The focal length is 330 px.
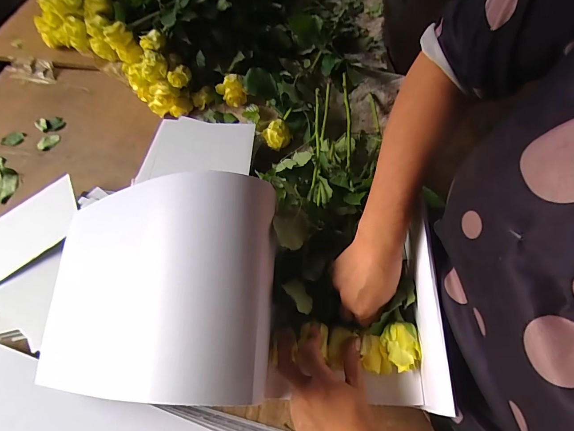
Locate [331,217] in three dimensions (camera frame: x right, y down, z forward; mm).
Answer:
(60, 3, 432)

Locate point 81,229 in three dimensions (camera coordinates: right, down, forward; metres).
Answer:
(-0.265, 0.018, 0.439)

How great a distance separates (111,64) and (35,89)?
17.0 centimetres

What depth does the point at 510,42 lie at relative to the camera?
0.220 metres

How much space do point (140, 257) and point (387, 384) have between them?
0.293 metres

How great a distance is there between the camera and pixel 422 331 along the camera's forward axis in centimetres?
31.9

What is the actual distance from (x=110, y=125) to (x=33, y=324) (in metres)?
0.408

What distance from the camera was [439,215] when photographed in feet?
1.571

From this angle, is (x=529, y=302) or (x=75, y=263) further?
(x=75, y=263)

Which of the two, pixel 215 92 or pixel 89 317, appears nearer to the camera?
pixel 89 317

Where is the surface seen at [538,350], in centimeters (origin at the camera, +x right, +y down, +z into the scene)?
(13.5, 7.2, 17.2)

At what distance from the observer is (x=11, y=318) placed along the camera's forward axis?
0.428m

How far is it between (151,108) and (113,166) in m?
0.137

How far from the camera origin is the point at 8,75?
76.8 centimetres

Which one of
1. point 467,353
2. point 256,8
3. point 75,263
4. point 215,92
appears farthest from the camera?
point 256,8

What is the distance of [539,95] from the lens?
7.45 inches

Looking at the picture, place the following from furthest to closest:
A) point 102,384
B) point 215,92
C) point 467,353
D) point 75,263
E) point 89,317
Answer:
point 215,92 → point 75,263 → point 89,317 → point 102,384 → point 467,353

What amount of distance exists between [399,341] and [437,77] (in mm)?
255

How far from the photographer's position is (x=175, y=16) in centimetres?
60.5

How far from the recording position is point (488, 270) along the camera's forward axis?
0.206m

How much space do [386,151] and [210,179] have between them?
7.05 inches

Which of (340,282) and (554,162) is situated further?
(340,282)

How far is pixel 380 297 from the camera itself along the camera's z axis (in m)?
0.324
